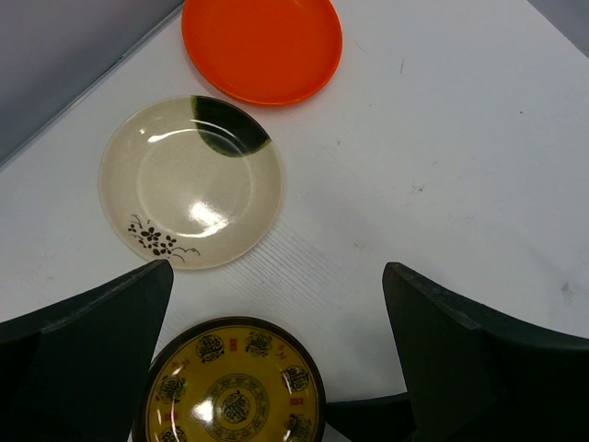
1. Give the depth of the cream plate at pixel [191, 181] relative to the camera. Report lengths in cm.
About 31.4 centimeters from the camera.
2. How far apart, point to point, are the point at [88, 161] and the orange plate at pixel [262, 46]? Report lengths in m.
Close to 0.191 meters.
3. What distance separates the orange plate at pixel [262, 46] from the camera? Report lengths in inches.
Around 13.5 inches.
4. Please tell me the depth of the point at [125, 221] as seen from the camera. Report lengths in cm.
29.2 centimeters from the camera.
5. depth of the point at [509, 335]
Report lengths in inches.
2.8 inches, roughly.
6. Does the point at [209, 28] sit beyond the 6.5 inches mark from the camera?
Yes.
